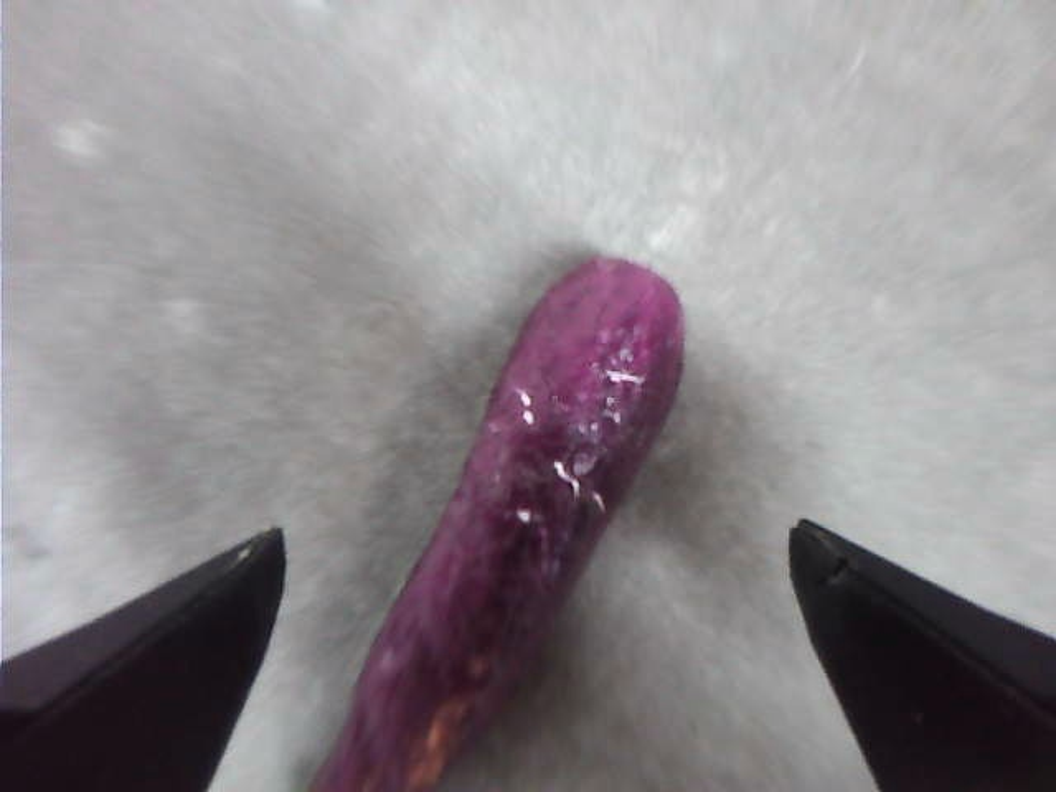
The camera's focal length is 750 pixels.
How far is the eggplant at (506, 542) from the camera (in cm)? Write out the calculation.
True size ≈ 3.5 cm
Edge pixels: (443, 513), (576, 575)
Apparent size = √((576 - 443)² + (575 - 513)²) = 147 px
Depth = focal length × true size / apparent size = 750 × 3.5 / 147 = 17.9 cm
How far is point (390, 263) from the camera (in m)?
0.227
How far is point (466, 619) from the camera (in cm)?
17.0
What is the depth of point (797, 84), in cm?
21.5
